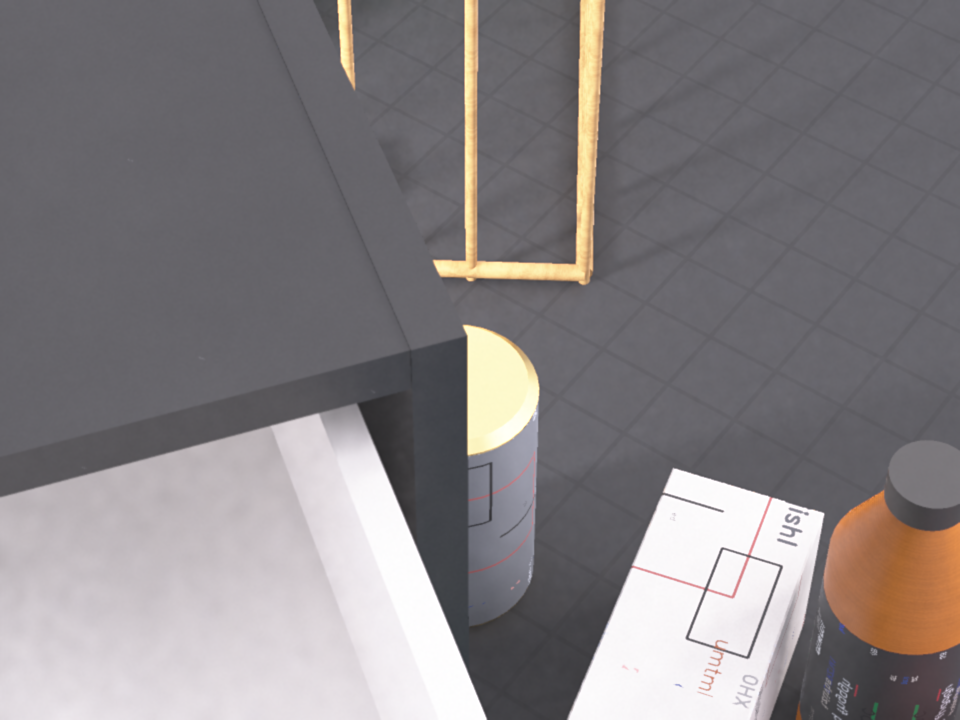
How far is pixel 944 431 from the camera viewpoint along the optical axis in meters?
1.034

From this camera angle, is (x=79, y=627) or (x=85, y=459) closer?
(x=85, y=459)

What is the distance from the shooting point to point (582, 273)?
1085mm

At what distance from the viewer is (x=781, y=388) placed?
105.0 cm

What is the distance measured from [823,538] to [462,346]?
1.883 ft

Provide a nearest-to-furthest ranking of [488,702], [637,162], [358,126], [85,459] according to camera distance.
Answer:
[85,459], [358,126], [488,702], [637,162]

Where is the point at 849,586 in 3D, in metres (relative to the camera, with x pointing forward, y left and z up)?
(0.834, -0.132, -0.081)

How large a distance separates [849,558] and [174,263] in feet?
1.419

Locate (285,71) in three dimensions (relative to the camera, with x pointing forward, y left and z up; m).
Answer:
(0.494, 0.041, 0.061)

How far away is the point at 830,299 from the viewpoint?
1.085 meters

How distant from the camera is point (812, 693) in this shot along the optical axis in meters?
0.896

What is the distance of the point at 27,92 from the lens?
490 mm

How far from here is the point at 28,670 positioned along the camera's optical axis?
1.642 feet

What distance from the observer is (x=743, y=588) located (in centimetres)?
88.4

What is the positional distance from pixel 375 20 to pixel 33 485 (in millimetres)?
804

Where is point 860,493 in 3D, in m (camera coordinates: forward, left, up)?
(1.011, -0.165, -0.058)

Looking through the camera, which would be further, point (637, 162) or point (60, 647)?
point (637, 162)

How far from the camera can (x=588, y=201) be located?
3.444 feet

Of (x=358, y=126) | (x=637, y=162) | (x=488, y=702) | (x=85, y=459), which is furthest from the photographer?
(x=637, y=162)

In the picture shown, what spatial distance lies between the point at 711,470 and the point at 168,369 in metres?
0.603

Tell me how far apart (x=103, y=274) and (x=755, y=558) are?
482mm

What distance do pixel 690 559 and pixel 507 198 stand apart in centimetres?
28.9

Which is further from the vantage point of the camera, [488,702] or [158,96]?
[488,702]
